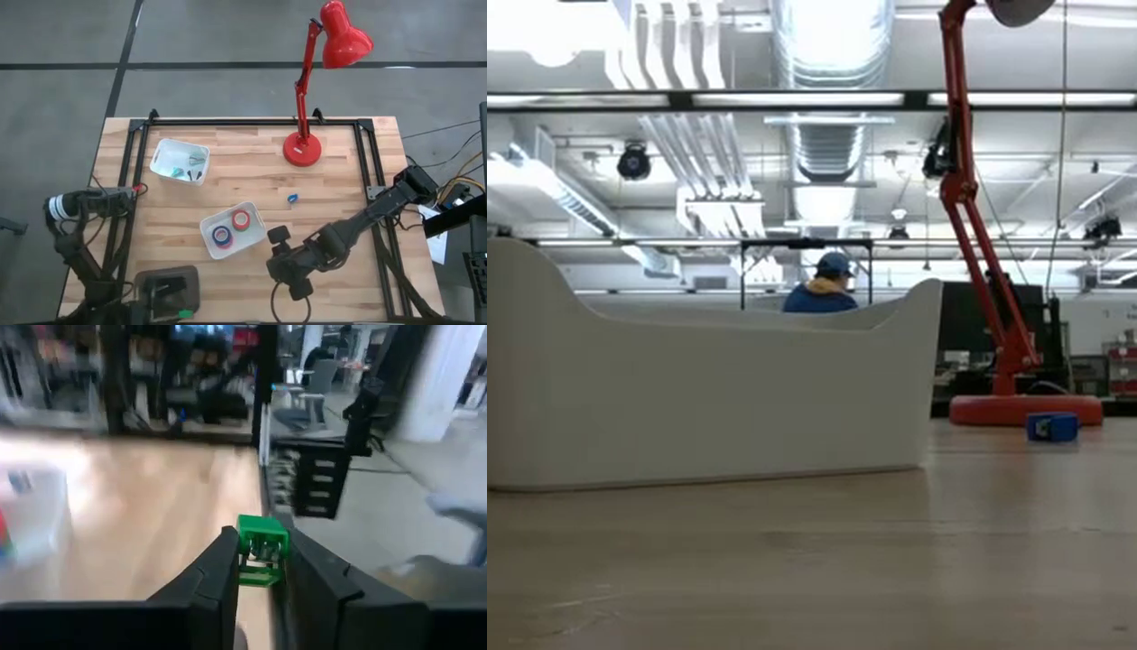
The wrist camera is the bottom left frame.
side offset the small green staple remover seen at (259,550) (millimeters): 2 to the left
